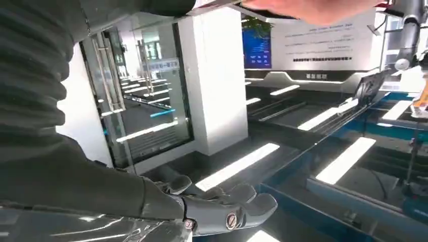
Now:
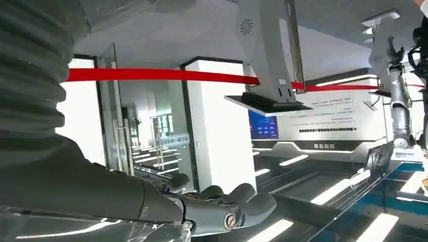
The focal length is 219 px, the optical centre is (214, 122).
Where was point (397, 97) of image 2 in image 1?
[413, 9]
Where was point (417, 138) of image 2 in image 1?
[421, 58]
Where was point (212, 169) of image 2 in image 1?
[203, 96]
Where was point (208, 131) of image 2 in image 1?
[199, 56]
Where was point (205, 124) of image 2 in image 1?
[196, 48]
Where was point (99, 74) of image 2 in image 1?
out of view
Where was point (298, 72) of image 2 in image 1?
out of view
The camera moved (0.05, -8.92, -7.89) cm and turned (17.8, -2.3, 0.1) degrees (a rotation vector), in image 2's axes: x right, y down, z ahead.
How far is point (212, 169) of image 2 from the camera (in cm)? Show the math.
Same point in image 1: (203, 96)
Lens distortion: small
Corrected for the turn = (203, 96) rotated by (-17.8, 2.3, -0.1) degrees = (212, 165)
Parallax in y = 165 - 169 = -4 px, too small to triangulate
Depth by eye ≈ 348.7 cm
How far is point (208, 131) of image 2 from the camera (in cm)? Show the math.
Same point in image 1: (199, 56)
Lens distortion: small
Corrected for the turn = (199, 56) rotated by (-17.8, 2.3, -0.1) degrees = (208, 126)
Parallax in y = 126 - 131 = -5 px, too small to triangulate
Depth by eye ≈ 346.9 cm
